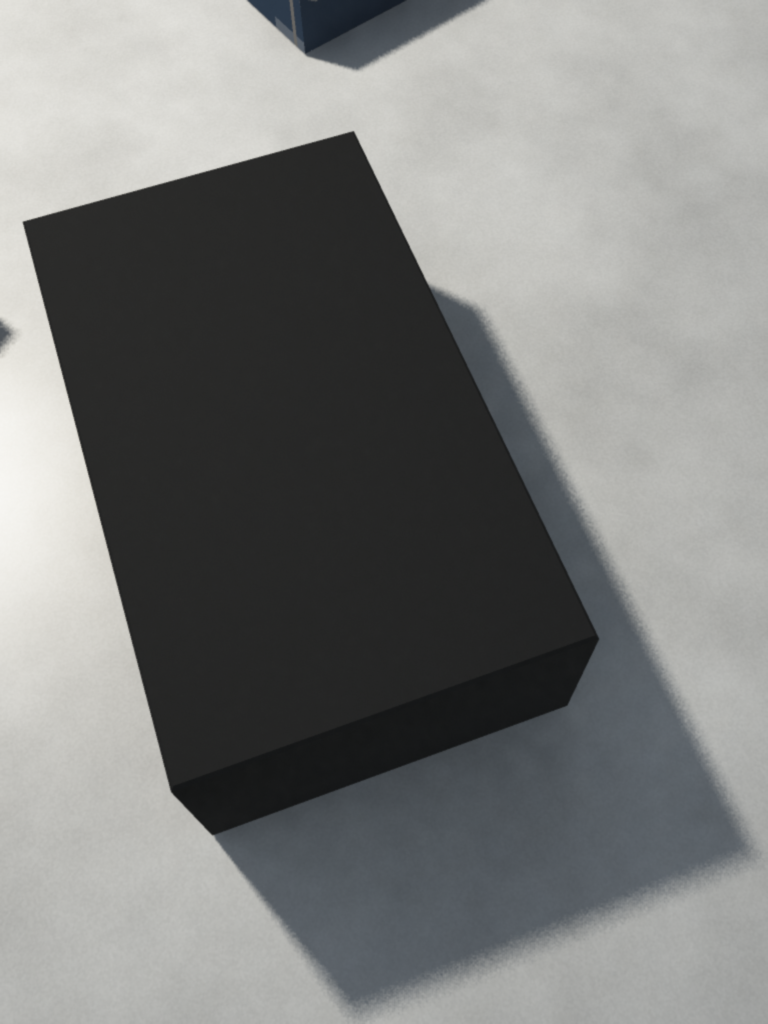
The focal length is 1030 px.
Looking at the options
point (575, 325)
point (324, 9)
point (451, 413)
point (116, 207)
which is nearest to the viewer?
point (451, 413)

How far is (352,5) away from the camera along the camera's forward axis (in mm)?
360

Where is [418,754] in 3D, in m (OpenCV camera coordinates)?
(0.008, 0.057, 0.243)

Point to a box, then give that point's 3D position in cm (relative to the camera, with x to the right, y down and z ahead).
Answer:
[298, 484], at (-1.9, -0.6, 22.8)

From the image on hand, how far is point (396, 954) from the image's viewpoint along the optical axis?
0.753 ft

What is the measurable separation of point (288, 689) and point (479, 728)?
5.7 centimetres

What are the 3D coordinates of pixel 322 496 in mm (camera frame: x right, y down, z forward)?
(-14, -3, 227)

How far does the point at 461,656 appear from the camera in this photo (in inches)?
8.24

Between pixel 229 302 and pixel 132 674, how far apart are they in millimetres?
96

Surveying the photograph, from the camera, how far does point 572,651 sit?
0.212 meters

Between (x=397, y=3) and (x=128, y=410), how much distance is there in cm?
21.9

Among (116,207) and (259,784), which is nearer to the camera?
(259,784)

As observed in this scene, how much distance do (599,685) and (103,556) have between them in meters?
0.134

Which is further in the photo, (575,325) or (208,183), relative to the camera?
(575,325)

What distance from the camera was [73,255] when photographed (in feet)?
0.852

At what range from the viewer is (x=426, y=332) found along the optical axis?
0.247m

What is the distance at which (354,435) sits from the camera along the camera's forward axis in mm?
234

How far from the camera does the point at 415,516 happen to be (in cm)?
22.4
